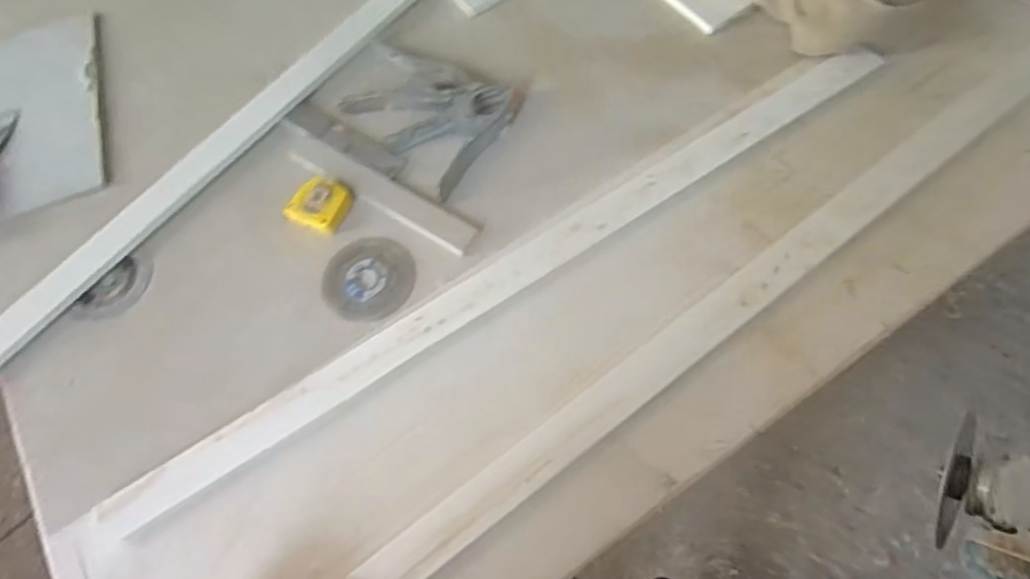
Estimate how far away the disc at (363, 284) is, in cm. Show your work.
Endpoints: (322, 278), (416, 278)
Real size ≈ 9.7 cm
Size in the image = 416 - 322 = 94 px
Focal length ≈ 590 px
Distance from the camera = focal length · real size / size in the image = 590 · 9.7 / 94 = 60.9 cm
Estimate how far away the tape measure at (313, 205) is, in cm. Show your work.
Endpoints: (337, 180), (306, 227)
Real size ≈ 6.0 cm
Size in the image = √((337 - 306)² + (227 - 180)²) = 56 px
Distance from the camera = focal length · real size / size in the image = 590 · 6.0 / 56 = 63.2 cm
